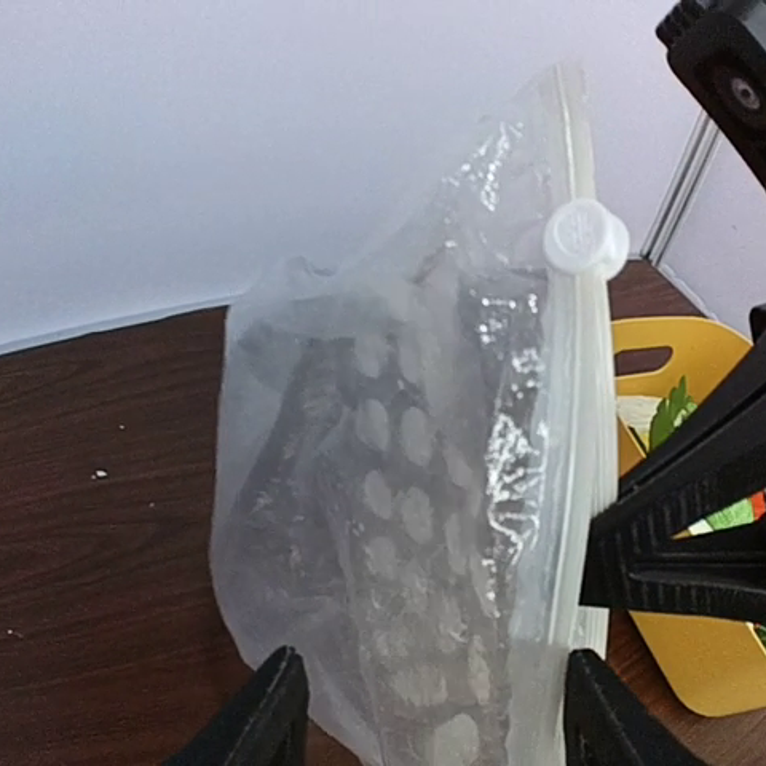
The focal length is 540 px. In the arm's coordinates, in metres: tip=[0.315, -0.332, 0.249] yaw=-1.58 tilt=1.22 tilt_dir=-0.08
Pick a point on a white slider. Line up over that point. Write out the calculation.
White slider: pixel (586, 240)
Where the gripper would land: below the picture
Offset right in the picture ≈ 0.018 m
Offset up in the picture ≈ 0.062 m
Picture right, in the arm's axes = (cos(yaw), sin(yaw)) = (cos(-1.58), sin(-1.58)) = (-0.009, -1.000)
Picture up, in the arm's axes = (-sin(yaw), cos(yaw)) = (1.000, -0.009)
Move = offset right · picture right + offset up · picture up = 0.018 · (-0.009, -1.000) + 0.062 · (1.000, -0.009) = (0.062, -0.019) m
Goal = tip + move = (0.315, -0.332) + (0.062, -0.019) = (0.377, -0.351) m
Length of the move = √(0.062² + (-0.019)²) = 0.065 m
Already lined up (within 0.02 m)? 0.065 ≥ 0.02, so no
